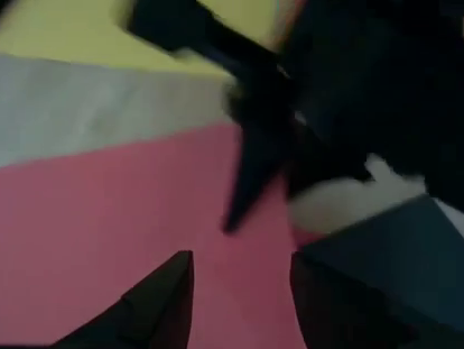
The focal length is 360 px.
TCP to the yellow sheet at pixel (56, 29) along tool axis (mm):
345
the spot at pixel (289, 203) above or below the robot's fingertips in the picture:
above
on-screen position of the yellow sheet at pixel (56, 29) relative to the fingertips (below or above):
above
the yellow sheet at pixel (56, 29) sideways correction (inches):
left: 7.1
